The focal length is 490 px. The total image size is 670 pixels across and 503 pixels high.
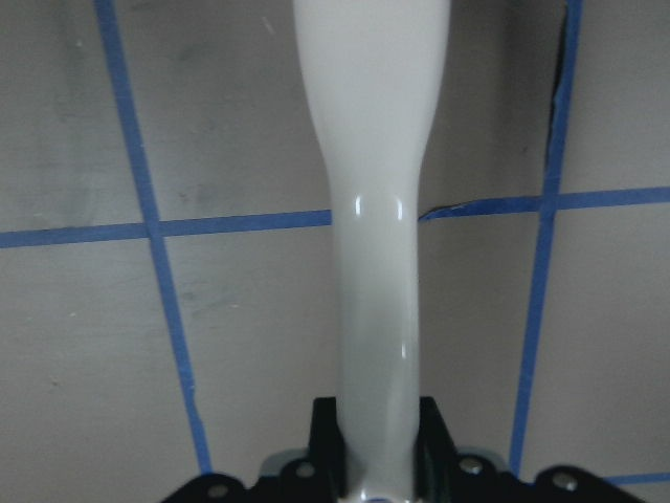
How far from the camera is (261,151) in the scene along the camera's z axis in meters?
0.274

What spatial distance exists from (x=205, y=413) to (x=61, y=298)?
0.413ft

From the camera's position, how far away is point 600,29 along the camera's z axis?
249mm

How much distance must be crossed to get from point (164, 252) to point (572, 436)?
0.321 m

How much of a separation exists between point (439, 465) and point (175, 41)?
23.4cm

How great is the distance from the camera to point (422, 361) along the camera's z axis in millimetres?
334

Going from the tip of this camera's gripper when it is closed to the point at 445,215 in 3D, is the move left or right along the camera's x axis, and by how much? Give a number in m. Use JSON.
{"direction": "right", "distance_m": 0.053}

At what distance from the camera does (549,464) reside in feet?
1.233

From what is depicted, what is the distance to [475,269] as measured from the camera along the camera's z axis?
0.306 m

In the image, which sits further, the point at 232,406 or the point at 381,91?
the point at 232,406

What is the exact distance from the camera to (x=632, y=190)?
286 millimetres

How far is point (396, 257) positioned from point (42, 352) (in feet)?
0.989

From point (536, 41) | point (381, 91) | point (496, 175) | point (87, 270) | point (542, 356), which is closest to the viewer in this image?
point (381, 91)

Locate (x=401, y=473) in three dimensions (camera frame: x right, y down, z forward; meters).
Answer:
(0.018, 0.059, 0.131)

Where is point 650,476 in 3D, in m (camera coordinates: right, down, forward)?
(0.249, 0.177, 0.383)

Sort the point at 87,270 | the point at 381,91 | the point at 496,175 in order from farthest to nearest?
1. the point at 87,270
2. the point at 496,175
3. the point at 381,91

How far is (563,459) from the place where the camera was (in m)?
0.374

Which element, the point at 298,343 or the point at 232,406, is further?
the point at 232,406

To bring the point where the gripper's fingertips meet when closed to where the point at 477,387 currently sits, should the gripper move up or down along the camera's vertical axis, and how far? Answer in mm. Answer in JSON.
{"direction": "down", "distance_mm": 37}

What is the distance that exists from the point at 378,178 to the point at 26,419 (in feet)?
1.171

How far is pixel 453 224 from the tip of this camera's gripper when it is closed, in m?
0.164

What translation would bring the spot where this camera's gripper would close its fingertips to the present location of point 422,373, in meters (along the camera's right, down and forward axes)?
(0.048, 0.026, 0.178)

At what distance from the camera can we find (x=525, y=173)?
0.280m

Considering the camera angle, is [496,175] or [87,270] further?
[87,270]

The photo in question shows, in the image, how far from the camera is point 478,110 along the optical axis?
10.46 inches

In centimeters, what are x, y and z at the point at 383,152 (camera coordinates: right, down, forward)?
(1.2, -2.5, 12.1)

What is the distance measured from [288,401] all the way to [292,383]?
1.7cm
